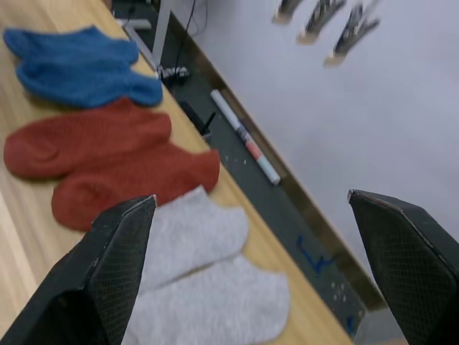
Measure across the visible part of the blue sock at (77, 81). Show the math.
Physical span ~ 16.8 cm
Edges: (20, 79), (161, 84)
Span in the image = sqrt((161 - 20)**2 + (84 - 79)**2) = 141 px
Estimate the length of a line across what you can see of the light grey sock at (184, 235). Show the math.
Physical span ~ 7.4 cm
Edges: (170, 202), (198, 267)
Span in the image = sqrt((198 - 170)**2 + (267 - 202)**2) = 71 px
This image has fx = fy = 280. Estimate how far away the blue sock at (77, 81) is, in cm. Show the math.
Depth = focal length * physical span / span in the image = 280 * 16.8 / 141 = 33.4 cm
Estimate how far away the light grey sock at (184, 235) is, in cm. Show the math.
Depth = focal length * physical span / span in the image = 280 * 7.4 / 71 = 29.2 cm
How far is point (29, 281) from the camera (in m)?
0.221
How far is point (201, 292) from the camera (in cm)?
26.2
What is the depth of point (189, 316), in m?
0.246
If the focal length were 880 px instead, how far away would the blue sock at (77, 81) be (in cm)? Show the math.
Depth = focal length * physical span / span in the image = 880 * 16.8 / 141 = 104.9 cm
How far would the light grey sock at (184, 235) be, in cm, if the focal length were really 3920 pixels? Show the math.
Depth = focal length * physical span / span in the image = 3920 * 7.4 / 71 = 408.6 cm
